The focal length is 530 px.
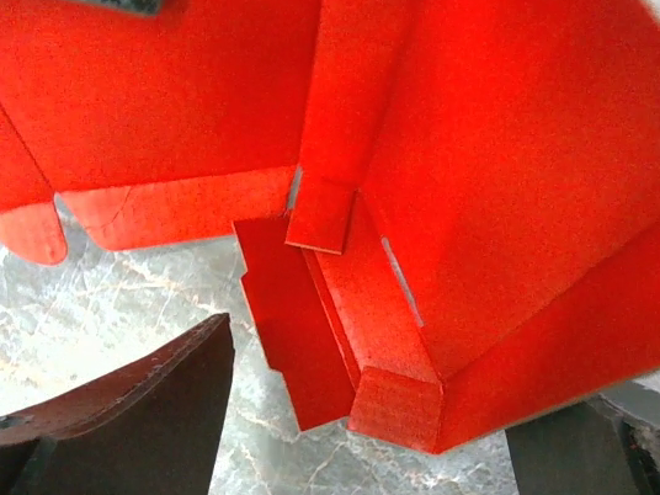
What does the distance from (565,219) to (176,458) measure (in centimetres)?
8.8

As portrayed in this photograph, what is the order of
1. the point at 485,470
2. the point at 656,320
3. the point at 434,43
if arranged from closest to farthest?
the point at 656,320, the point at 434,43, the point at 485,470

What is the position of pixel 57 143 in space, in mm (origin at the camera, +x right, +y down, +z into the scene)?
(-74, -28, 152)

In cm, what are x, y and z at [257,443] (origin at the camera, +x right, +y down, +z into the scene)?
(-2.3, 6.4, 17.4)

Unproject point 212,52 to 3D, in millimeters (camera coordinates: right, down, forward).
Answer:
(-29, -49, 137)

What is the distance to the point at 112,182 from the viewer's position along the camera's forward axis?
17.2 cm

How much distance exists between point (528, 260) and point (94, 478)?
88 millimetres

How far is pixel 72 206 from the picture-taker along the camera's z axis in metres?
0.176

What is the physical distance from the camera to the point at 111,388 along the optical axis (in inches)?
3.70

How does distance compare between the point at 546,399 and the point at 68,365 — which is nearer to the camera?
the point at 546,399

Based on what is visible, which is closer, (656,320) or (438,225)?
(656,320)

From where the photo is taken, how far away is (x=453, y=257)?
141 mm

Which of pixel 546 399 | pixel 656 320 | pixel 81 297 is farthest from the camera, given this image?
pixel 81 297

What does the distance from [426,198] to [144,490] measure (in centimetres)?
9.8

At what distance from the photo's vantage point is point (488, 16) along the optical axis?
105 millimetres

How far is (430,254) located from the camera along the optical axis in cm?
15.4

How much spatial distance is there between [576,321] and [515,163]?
3.4 centimetres

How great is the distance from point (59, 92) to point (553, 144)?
11.7cm

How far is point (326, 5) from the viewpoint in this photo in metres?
0.132

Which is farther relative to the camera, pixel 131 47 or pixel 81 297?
pixel 81 297

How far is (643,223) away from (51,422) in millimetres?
92

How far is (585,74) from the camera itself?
3.31 inches

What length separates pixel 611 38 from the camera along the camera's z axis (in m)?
0.078
